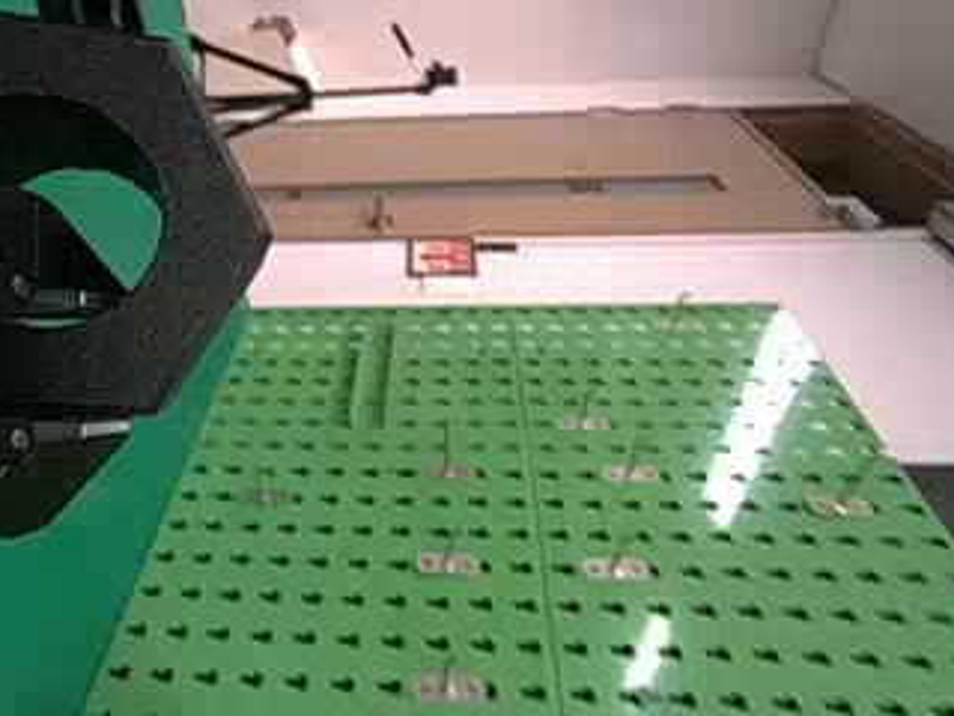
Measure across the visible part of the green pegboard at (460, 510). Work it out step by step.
Actual span ≈ 98.4 cm
Edges: (171, 510), (928, 510)
Apparent span = 928 - 171 = 757 px
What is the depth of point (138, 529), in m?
0.797
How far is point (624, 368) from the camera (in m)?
1.056
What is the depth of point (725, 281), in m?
1.427
